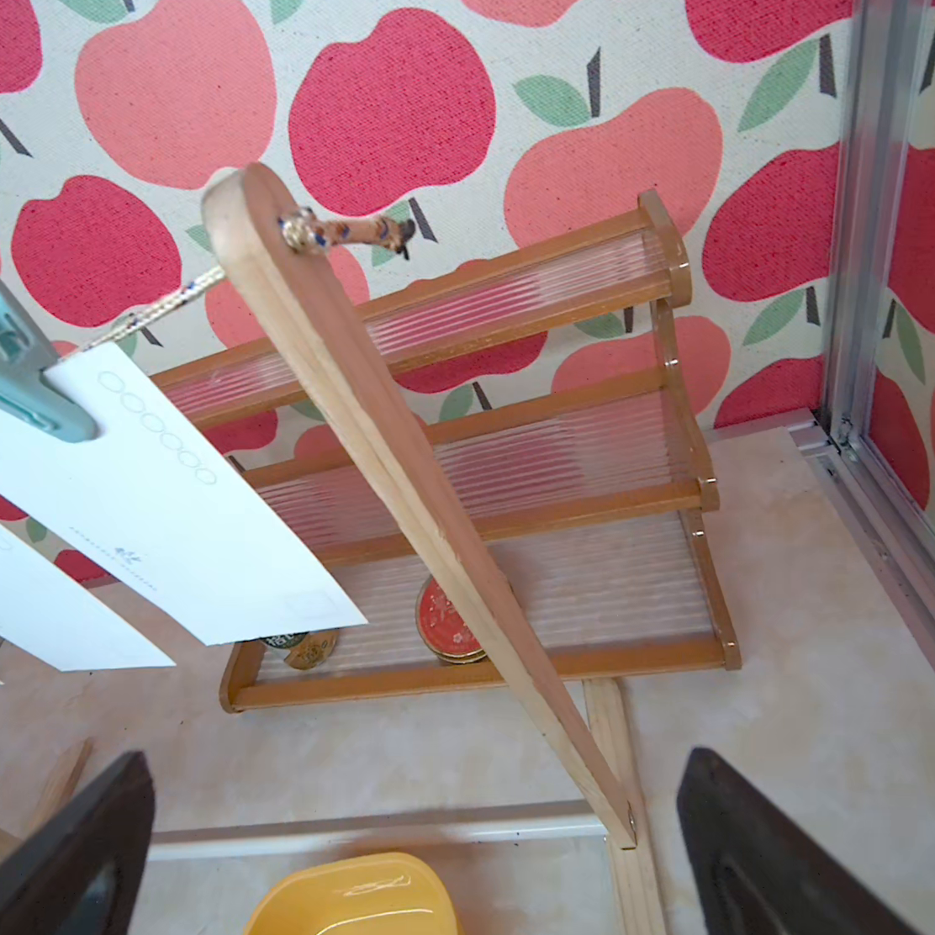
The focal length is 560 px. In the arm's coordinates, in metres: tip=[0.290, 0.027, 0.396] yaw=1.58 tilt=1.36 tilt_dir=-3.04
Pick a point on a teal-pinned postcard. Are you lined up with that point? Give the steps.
Teal-pinned postcard: at (160, 509)
Spot straight below the gripper: below the image
Error right in the image ≈ -0.103 m
Error up in the image ≈ 0.107 m
Image right, in the arm's axes = (cos(yaw), sin(yaw)) = (cos(1.58), sin(1.58)) = (-0.009, 1.000)
Image up, in the arm's axes = (-sin(yaw), cos(yaw)) = (-1.000, -0.009)
Move = error right × image right + error up × image up = -0.103 × (-0.009, 1.000) + 0.107 × (-1.000, -0.009) = (-0.106, -0.104) m
Goal = tip + move = (0.290, 0.027) + (-0.106, -0.104) = (0.184, -0.077) m
Distance to move = √((-0.106)² + (-0.104)²) = 0.148 m
Lined up (within 0.02 m)? 0.148 ≥ 0.02, so no
